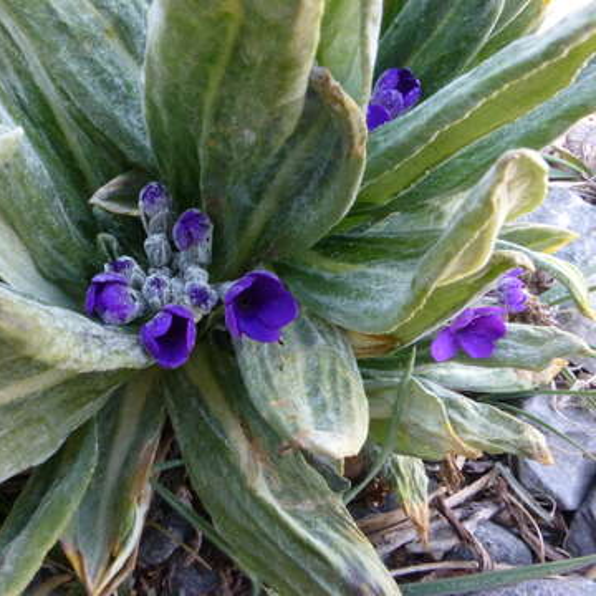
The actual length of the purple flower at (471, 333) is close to 0.017 m.
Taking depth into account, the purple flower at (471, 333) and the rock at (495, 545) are 0.075 m apart.
